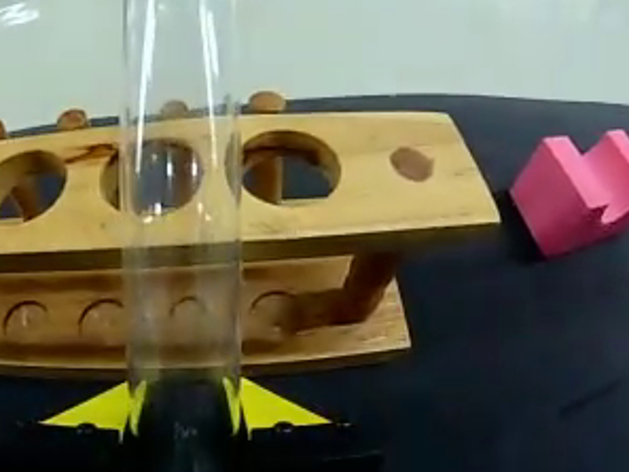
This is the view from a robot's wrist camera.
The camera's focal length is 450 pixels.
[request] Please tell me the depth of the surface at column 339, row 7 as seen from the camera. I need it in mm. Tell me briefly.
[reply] I'd estimate 1887 mm.
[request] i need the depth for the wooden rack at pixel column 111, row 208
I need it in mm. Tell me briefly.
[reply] Approximately 82 mm.
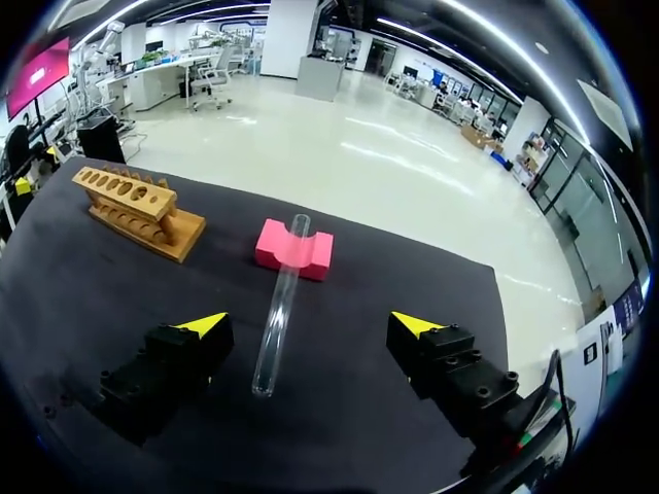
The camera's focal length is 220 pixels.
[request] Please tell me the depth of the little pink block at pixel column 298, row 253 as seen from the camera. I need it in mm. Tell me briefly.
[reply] I'd estimate 241 mm.
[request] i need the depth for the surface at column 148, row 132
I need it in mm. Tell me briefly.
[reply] Approximately 1767 mm.
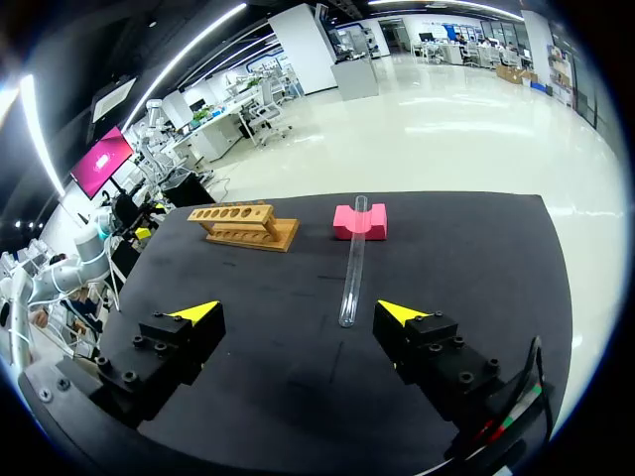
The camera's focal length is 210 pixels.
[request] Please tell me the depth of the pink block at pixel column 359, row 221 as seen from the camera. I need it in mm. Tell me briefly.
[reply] I'd estimate 318 mm.
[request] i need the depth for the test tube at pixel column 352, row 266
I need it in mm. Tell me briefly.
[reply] Approximately 292 mm.
